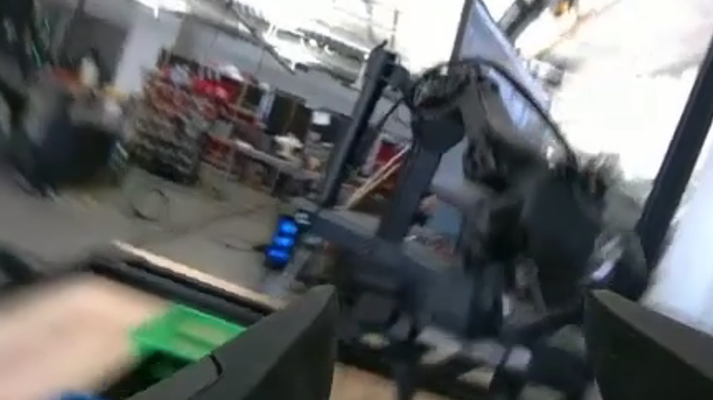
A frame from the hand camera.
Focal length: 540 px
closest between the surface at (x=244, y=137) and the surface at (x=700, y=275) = surface at (x=700, y=275)
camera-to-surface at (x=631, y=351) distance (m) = 0.08
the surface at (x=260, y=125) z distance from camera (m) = 4.80
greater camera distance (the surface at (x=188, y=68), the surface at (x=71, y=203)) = surface at (x=188, y=68)
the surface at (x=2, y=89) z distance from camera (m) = 3.83
